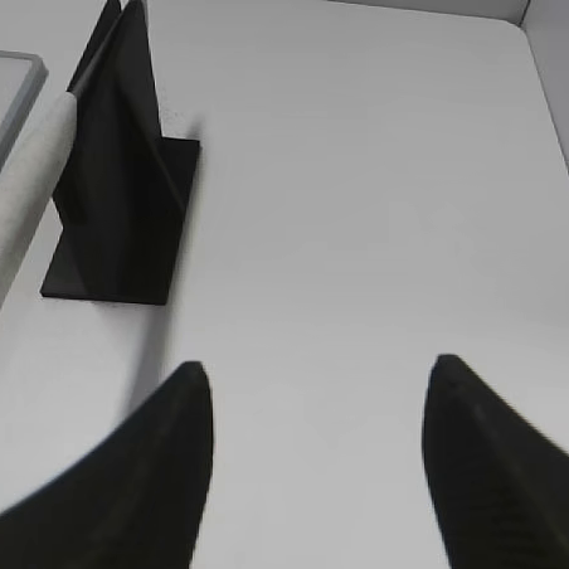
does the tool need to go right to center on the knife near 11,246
No.

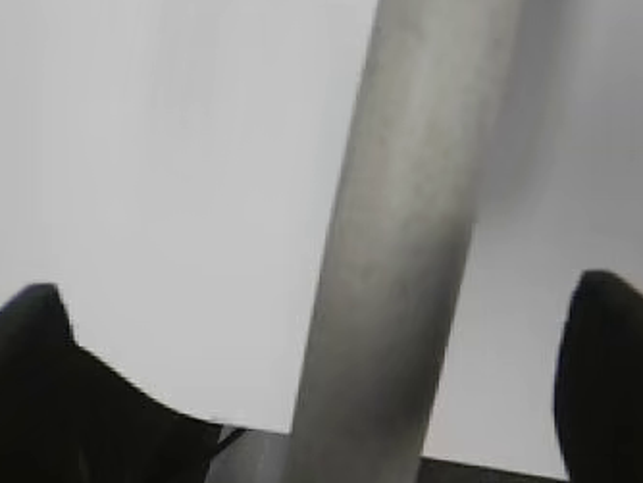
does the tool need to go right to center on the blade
Yes.

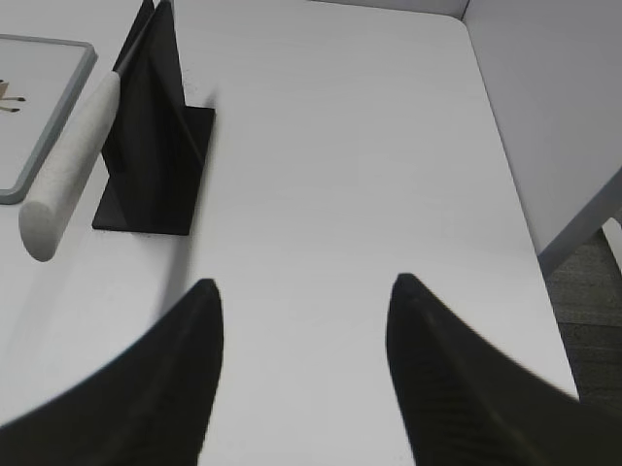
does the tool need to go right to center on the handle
No.

